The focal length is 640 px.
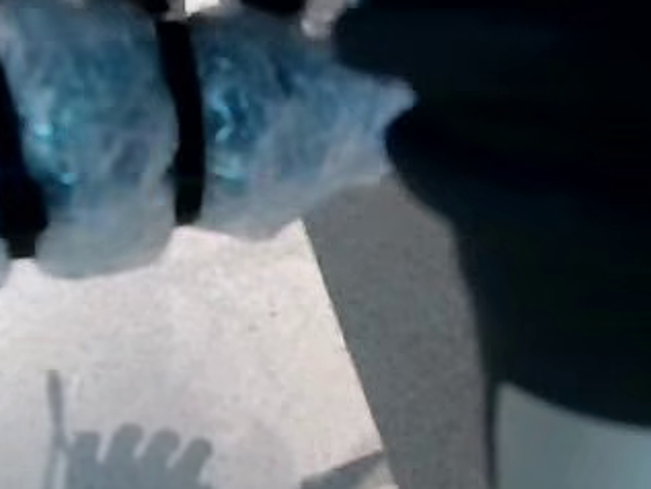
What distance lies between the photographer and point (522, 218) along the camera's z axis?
0.07 m

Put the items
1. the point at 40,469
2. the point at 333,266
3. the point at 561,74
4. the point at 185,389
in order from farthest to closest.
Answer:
the point at 333,266 > the point at 185,389 > the point at 40,469 > the point at 561,74

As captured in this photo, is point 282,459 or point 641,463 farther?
point 282,459

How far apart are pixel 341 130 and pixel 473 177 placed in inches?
1.07

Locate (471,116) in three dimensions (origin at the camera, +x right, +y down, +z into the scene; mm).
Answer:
(14, -12, 72)

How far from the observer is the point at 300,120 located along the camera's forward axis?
3.63 inches

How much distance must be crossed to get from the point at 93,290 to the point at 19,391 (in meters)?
0.08

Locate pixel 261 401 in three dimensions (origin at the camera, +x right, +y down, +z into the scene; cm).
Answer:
(-4.3, 10.8, 43.3)

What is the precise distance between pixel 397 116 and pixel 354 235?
44.4 centimetres

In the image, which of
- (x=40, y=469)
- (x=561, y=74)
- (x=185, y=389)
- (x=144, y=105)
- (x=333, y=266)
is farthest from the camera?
(x=333, y=266)

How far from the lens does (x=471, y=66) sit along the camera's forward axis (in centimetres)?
6.9

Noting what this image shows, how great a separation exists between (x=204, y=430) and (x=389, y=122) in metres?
0.36

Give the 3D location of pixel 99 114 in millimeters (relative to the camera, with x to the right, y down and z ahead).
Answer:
(-29, -17, 84)

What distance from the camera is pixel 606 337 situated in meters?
0.07

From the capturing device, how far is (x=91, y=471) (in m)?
0.36

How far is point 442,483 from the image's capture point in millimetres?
475

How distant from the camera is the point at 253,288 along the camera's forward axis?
18.43 inches

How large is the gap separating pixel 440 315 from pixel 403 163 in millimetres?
464

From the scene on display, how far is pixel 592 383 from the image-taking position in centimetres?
7.7

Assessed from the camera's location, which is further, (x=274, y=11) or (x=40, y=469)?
(x=40, y=469)

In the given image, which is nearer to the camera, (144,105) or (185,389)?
(144,105)

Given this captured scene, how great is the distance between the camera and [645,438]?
78 mm
